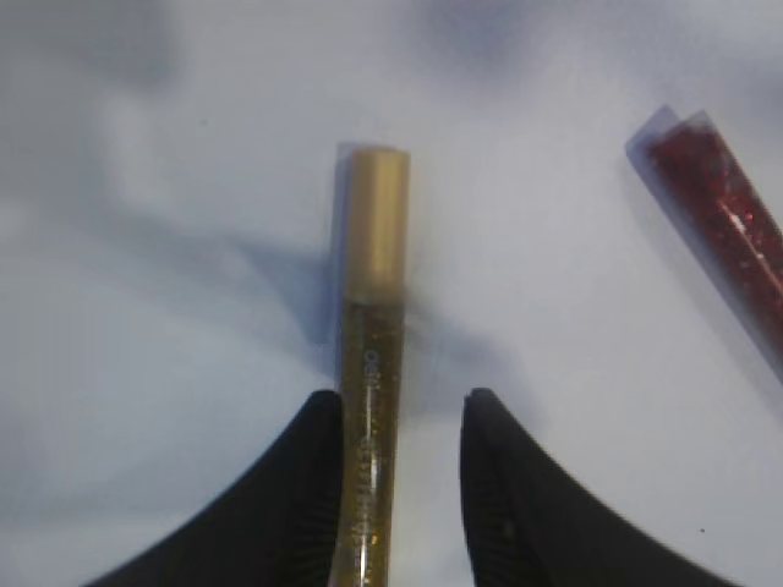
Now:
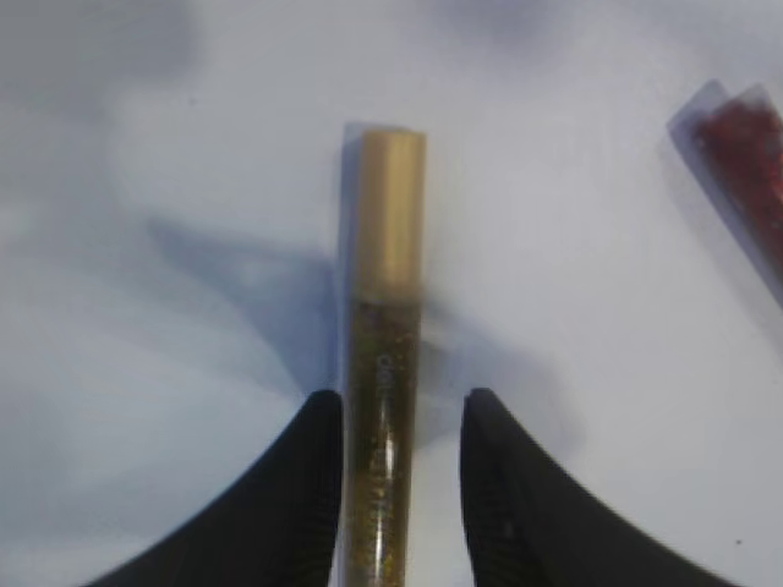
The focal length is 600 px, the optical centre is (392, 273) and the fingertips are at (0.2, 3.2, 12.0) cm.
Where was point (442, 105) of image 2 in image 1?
[424, 127]
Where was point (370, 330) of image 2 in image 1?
[359, 328]
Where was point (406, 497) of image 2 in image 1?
[391, 481]
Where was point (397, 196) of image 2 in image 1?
[383, 207]
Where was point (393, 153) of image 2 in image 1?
[380, 171]
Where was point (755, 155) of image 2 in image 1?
[701, 172]
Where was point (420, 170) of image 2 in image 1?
[404, 185]
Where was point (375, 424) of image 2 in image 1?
[362, 414]
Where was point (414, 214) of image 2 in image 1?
[398, 224]
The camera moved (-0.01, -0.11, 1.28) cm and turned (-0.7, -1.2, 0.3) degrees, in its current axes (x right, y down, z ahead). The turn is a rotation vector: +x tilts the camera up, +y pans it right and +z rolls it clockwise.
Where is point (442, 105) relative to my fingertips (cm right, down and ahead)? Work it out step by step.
Same point in image 1: (424, 127)
Lens distortion: small, but the parallax is too slight for a reliable depth
Depth by eye ≈ 11.4 cm
Right of the camera = (x − centre x) × depth / focal length = (442 − 392) × 11.4 / 600 = 0.9 cm
Down from the camera = (y − centre y) × depth / focal length = (105 − 273) × 11.4 / 600 = -3.2 cm
From the fingertips = (right, down, depth) − fingertips = (0.9, -3.2, 11.4) − (0.2, 3.2, 12.0) = (0.7, -6.4, -0.6) cm
Between the fingers? no
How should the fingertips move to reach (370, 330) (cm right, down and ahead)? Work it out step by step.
Same point in image 1: (359, 328)
Lens distortion: small, but the parallax is too slight for a reliable depth
Depth by eye ≈ 11.5 cm
Right of the camera = (x − centre x) × depth / focal length = (370 − 392) × 11.5 / 600 = -0.4 cm
Down from the camera = (y − centre y) × depth / focal length = (330 − 273) × 11.5 / 600 = 1.1 cm
From the fingertips = (right, down, depth) − fingertips = (-0.4, 1.1, 11.5) − (0.2, 3.2, 12.0) = (-0.6, -2.1, -0.5) cm
Between the fingers? no
